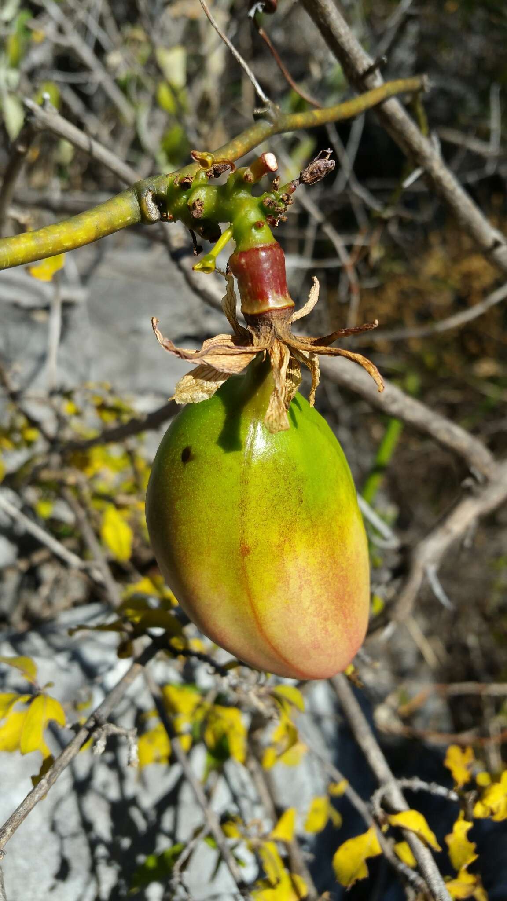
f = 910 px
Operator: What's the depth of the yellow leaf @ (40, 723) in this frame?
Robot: I'd estimate 317 mm.
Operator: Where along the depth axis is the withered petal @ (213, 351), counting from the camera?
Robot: Depth: 258 mm.
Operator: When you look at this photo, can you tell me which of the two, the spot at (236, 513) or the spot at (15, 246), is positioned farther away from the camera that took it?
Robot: It's the spot at (236, 513).
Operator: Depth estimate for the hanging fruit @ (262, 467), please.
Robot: Looks like 259 mm.
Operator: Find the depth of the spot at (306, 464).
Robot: 266 mm, roughly.
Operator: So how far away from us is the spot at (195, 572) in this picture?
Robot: About 265 mm.
